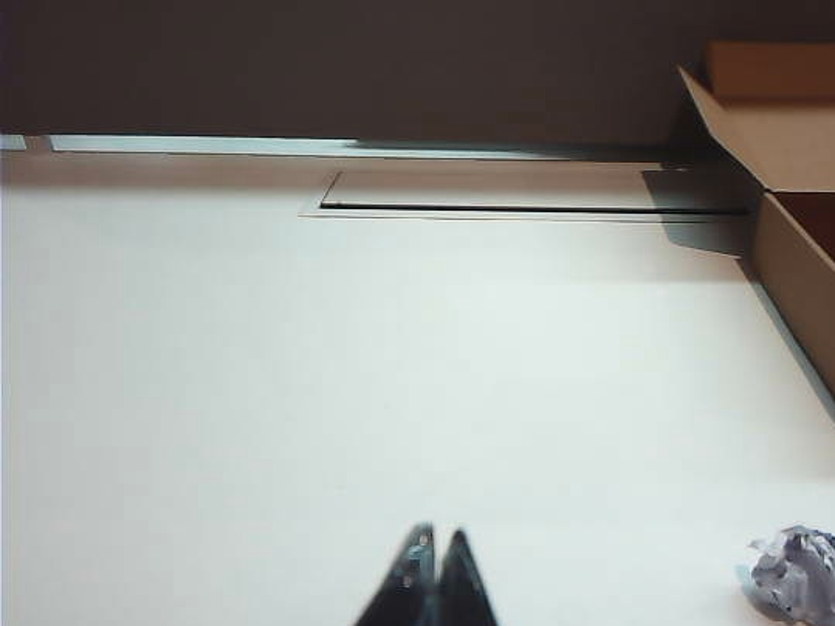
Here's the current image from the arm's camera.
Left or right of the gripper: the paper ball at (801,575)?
right
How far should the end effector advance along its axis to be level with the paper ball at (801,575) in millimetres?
about 110mm
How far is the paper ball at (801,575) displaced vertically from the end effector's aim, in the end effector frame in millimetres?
down by 143mm
